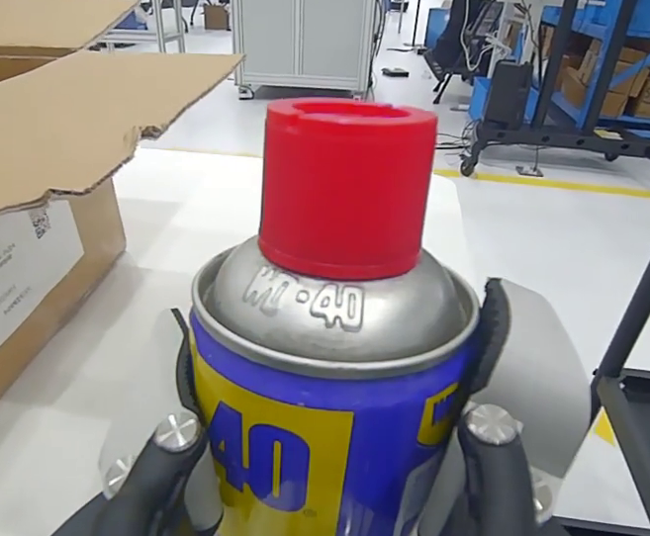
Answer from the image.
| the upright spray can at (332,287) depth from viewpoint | 89 millimeters. |
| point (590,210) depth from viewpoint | 2120 millimeters. |
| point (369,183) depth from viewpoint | 85 millimeters. |
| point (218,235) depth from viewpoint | 440 millimeters. |
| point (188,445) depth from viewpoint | 84 millimeters. |
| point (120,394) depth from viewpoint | 280 millimeters. |
